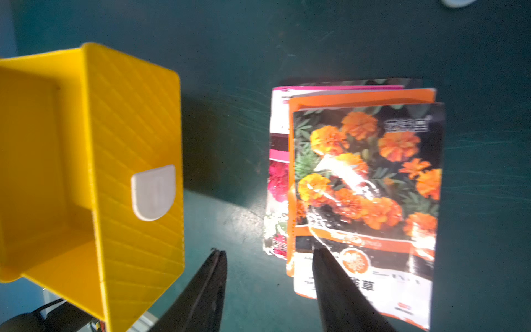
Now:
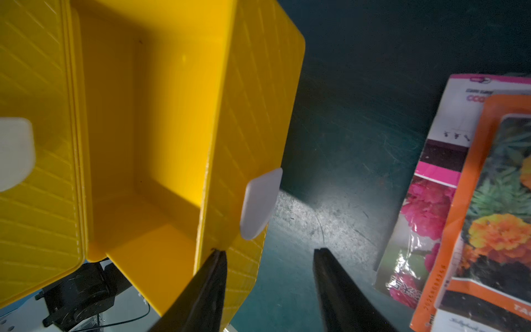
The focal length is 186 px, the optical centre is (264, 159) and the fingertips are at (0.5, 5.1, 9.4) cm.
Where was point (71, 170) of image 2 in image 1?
out of view
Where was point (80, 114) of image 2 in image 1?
out of view
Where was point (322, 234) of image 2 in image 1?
[231, 222]
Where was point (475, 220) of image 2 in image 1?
[299, 181]
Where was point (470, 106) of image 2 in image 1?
[285, 107]
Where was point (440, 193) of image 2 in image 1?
[282, 169]
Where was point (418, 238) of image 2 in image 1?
[280, 204]
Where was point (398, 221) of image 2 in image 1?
[268, 195]
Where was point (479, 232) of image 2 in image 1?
[304, 189]
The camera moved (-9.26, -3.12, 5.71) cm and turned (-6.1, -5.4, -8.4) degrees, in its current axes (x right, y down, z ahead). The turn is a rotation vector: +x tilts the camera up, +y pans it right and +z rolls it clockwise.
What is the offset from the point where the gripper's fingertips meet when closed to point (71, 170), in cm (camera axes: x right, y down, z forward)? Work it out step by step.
In image 1: out of view, so can't triangulate
Estimated depth: about 12.6 cm
Right of the camera = (x - centre x) * depth / focal length = (71 - 264) * 12.6 / 186 = -13.1 cm
Down from the camera = (y - centre y) * depth / focal length = (170 - 159) * 12.6 / 186 = 0.7 cm
Offset = (right, down, depth) - fingertips = (-13.1, 0.7, 12.6) - (0.5, 5.1, 9.4) = (-13.6, -4.4, 3.2) cm
Between the fingers? no
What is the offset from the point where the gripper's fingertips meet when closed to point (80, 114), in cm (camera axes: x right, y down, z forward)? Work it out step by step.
In image 1: out of view, so can't triangulate
Estimated depth: about 12.3 cm
Right of the camera: about -12.3 cm
Down from the camera: about -2.7 cm
Offset = (right, down, depth) - fingertips = (-12.3, -2.7, 12.3) - (0.5, 5.1, 9.4) = (-12.8, -7.8, 2.9) cm
Between the fingers? no
